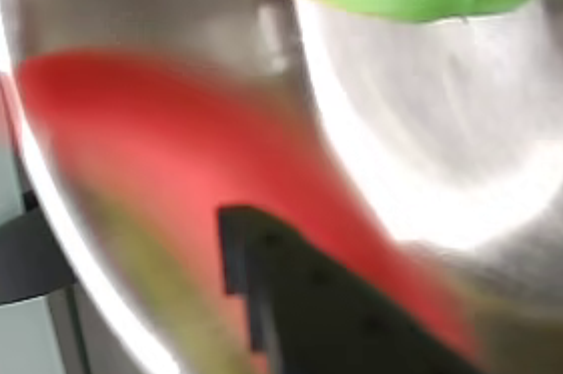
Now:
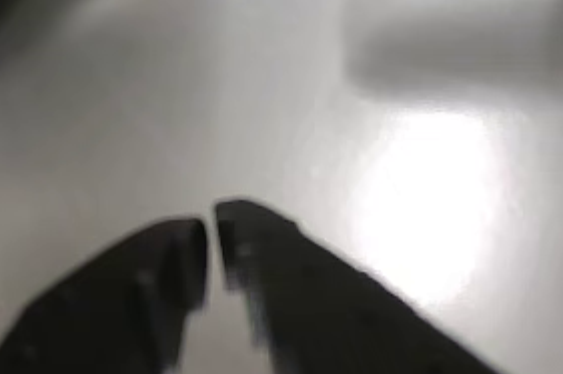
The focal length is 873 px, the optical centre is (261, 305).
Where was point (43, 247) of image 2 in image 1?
out of view
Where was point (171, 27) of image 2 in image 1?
out of view
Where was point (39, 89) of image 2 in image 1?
out of view
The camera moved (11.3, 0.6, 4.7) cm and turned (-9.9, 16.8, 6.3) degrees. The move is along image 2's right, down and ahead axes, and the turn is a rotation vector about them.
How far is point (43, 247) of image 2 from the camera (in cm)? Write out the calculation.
Match in image 1: out of view, so can't triangulate
Estimated depth ~ 20.7 cm
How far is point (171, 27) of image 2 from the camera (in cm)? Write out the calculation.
Match in image 1: out of view, so can't triangulate
Estimated depth ~ 14.8 cm
